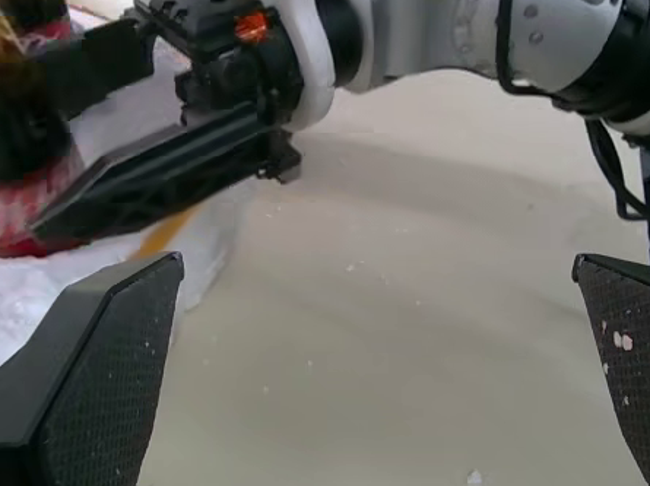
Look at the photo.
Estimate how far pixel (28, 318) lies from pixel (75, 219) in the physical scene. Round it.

0.03 m

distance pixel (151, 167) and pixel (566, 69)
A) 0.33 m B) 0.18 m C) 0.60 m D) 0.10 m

B

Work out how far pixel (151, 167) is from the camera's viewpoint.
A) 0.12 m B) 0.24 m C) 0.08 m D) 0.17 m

D

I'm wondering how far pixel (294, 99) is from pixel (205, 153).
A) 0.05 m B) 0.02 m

A

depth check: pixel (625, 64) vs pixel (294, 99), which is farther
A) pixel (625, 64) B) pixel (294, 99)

A

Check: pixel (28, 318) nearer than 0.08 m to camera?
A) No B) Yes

A

